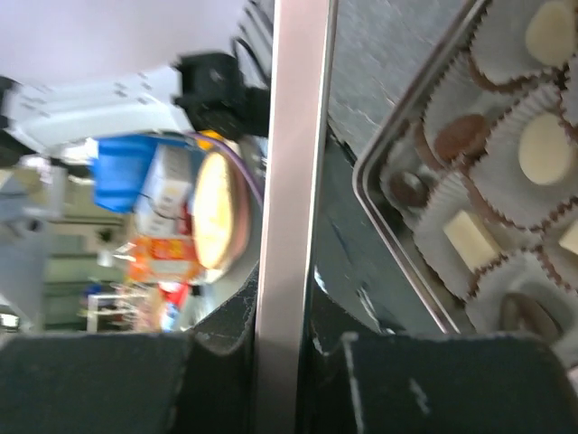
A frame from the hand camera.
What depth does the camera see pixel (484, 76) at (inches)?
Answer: 8.7
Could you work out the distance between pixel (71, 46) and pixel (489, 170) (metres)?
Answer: 0.836
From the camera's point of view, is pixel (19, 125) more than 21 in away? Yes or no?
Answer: No
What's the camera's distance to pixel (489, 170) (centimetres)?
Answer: 21.8
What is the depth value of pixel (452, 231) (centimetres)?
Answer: 24.1
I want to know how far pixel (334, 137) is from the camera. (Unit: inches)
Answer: 15.7
